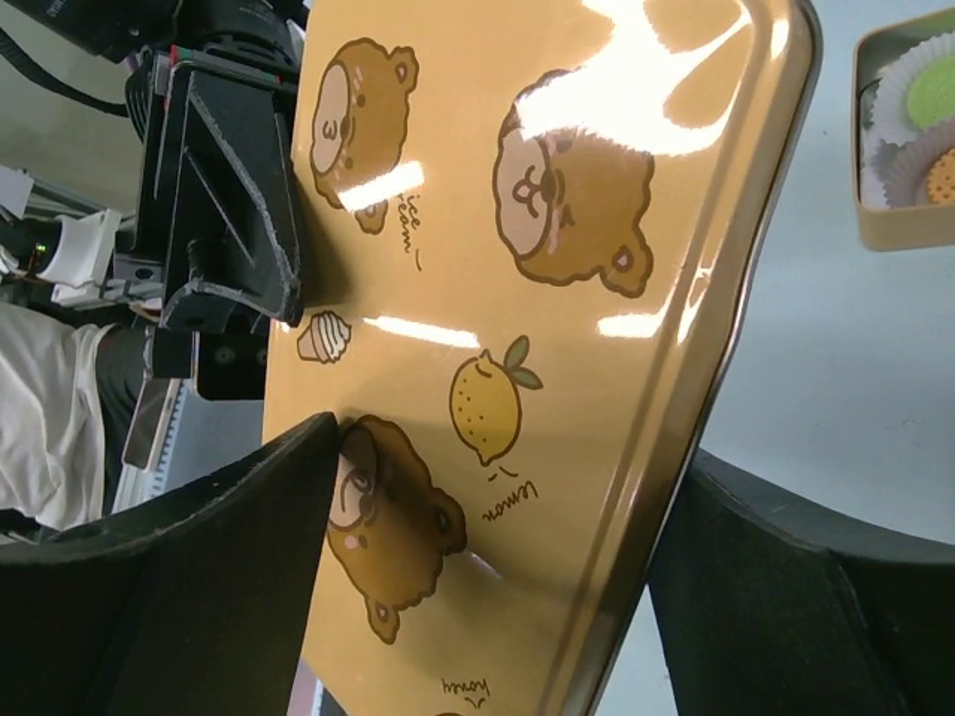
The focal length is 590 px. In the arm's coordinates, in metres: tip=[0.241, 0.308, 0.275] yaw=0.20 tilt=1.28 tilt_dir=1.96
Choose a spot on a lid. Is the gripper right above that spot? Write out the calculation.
Lid: at (539, 179)
Going straight down, the gripper lands at: (479, 427)
Offset right in the picture ≈ 0.042 m
Offset up in the picture ≈ 0.030 m
Picture right, in the arm's axes = (cos(yaw), sin(yaw)) = (cos(0.20), sin(0.20)) = (0.980, 0.199)
Picture up, in the arm's axes = (-sin(yaw), cos(yaw)) = (-0.199, 0.980)
Move = offset right × picture right + offset up × picture up = 0.042 × (0.980, 0.199) + 0.030 × (-0.199, 0.980) = (0.035, 0.038) m
Target = tip + move = (0.241, 0.308) + (0.035, 0.038) = (0.276, 0.346) m
Distance to move = √(0.035² + 0.038²) = 0.052 m
Lined up (within 0.02 m)? 0.052 ≥ 0.02, so no
